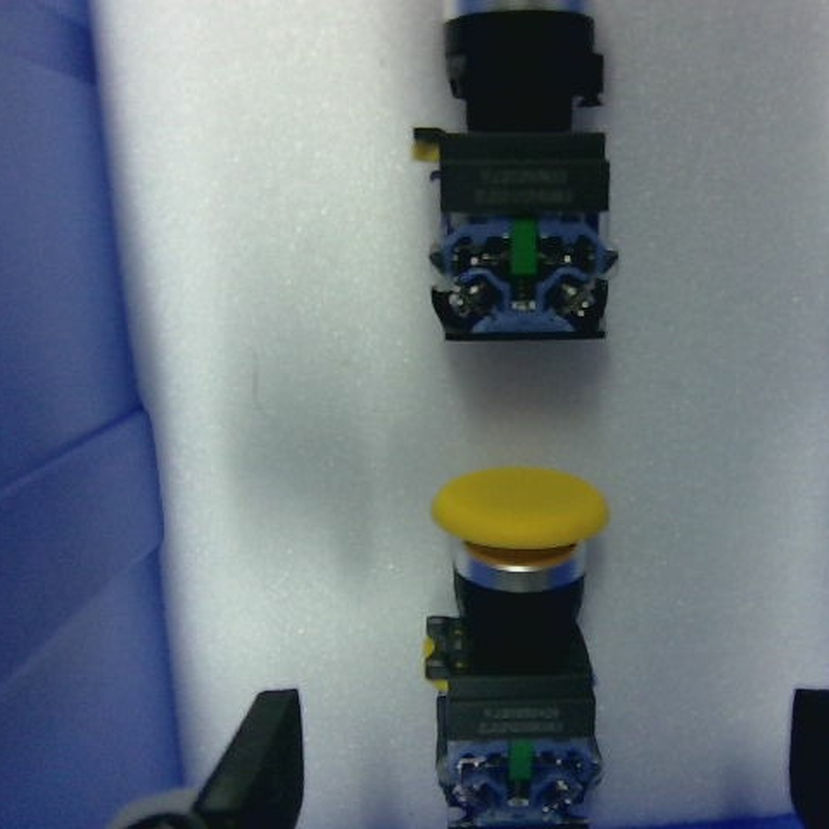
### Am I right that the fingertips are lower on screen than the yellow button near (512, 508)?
yes

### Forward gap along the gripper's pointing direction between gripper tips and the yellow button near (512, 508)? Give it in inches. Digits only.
0.7

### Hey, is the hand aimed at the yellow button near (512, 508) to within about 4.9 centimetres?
yes

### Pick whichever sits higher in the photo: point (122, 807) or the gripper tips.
the gripper tips

